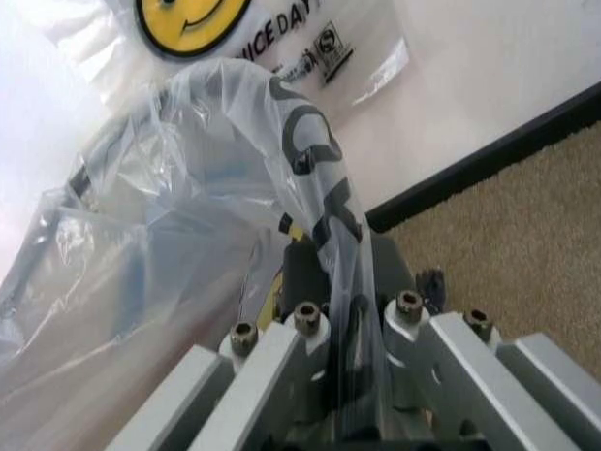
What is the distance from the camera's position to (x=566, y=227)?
1.356 ft

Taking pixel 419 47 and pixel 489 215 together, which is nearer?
pixel 419 47

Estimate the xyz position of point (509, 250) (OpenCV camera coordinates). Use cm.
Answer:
(29.4, 2.7, 44.4)

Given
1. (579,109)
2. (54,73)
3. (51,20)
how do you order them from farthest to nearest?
(579,109) → (54,73) → (51,20)

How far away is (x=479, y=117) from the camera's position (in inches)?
17.04

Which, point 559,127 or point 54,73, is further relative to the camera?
point 559,127

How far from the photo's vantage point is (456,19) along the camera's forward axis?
0.35 meters

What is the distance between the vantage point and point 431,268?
49.9cm

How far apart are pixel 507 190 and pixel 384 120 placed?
8.32 inches

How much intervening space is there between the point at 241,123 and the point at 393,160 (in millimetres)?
374

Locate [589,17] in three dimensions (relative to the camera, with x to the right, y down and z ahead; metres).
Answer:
(0.324, -0.174, 0.357)

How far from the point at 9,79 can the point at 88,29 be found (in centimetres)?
15.0

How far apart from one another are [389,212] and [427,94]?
17.3 cm

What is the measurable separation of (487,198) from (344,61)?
0.29 m

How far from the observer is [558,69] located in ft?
1.29

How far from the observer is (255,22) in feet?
1.06

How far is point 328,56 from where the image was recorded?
1.139 ft

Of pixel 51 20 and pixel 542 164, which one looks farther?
pixel 542 164

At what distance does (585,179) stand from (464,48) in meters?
0.22

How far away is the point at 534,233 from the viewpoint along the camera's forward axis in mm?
432

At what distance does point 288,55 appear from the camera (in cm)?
34.4

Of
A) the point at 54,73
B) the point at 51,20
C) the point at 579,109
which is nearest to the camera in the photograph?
the point at 51,20

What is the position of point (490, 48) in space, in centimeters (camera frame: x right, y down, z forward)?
(22.3, -15.6, 37.2)
